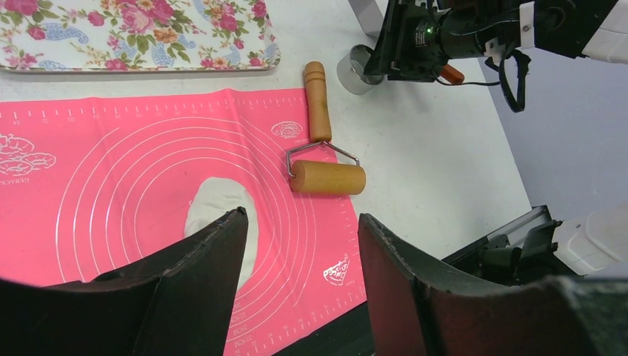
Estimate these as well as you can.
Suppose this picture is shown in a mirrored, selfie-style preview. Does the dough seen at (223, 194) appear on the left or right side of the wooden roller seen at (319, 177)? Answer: right
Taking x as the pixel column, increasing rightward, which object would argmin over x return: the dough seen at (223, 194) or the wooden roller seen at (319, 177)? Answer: the dough
